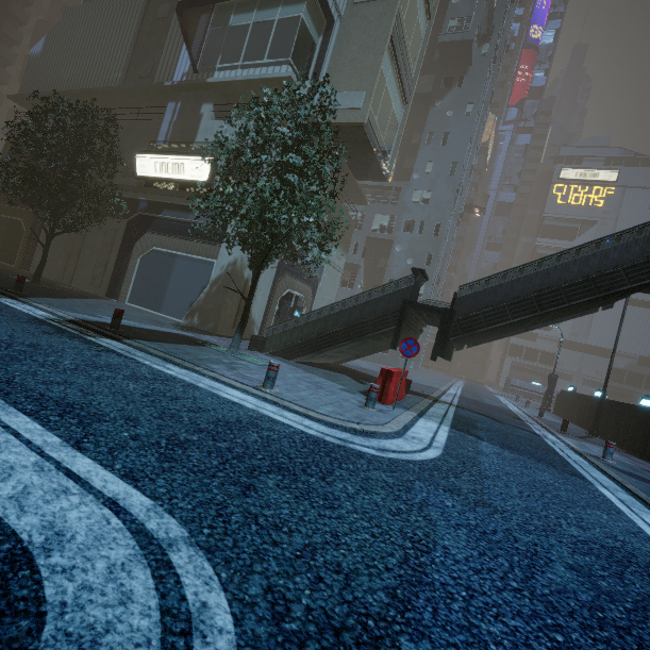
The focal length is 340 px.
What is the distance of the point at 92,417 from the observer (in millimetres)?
3503

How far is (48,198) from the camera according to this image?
15770 millimetres

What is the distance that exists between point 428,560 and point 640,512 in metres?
5.54

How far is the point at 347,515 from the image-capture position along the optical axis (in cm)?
301

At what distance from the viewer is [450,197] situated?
32.0 m

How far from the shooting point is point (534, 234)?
234 feet

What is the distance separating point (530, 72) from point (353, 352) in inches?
3278

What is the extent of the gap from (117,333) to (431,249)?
2903 centimetres

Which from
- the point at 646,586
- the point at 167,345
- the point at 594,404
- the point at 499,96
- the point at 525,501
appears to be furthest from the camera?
the point at 499,96

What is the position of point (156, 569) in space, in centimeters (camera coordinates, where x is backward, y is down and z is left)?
(-188, 134, 92)

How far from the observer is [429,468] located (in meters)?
4.92

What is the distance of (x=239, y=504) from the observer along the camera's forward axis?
107 inches

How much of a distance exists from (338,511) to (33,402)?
128 inches

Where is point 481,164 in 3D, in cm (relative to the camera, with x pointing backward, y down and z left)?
(-5772, -2730, -2656)

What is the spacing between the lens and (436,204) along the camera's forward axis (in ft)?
106

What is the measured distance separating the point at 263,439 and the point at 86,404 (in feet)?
6.62

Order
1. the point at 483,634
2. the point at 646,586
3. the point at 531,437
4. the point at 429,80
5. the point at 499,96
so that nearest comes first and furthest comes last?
the point at 483,634 → the point at 646,586 → the point at 531,437 → the point at 429,80 → the point at 499,96

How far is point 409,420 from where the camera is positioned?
7.90 m

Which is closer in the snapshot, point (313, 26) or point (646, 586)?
point (646, 586)

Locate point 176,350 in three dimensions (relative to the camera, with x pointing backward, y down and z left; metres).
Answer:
(-8.38, 0.63, 3.68)

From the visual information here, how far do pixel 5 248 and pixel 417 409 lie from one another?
28905mm

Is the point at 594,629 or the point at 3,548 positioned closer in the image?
the point at 3,548

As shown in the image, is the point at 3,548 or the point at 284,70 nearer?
the point at 3,548
